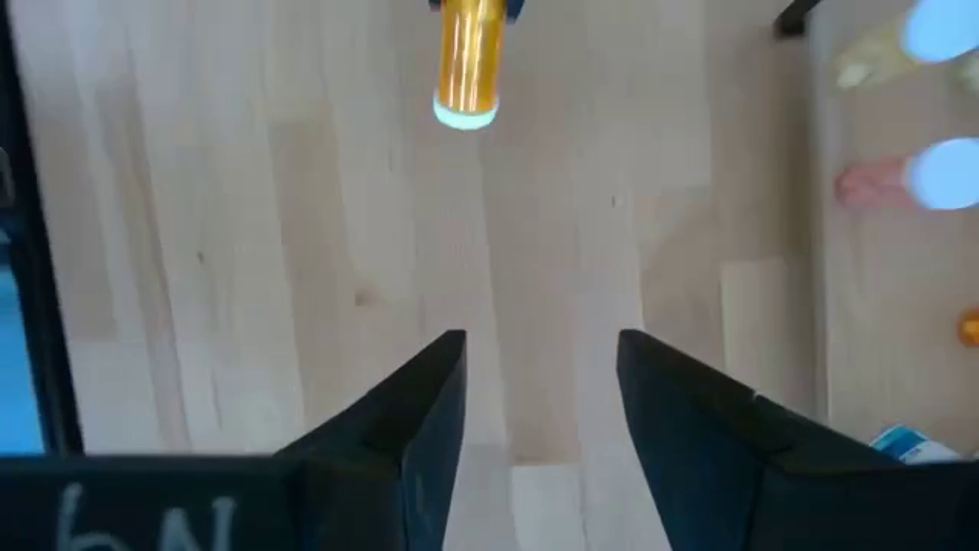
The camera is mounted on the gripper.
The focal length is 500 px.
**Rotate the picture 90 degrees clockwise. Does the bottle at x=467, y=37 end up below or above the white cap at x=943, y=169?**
above

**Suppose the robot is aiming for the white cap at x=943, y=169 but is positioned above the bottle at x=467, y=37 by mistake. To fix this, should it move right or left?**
right

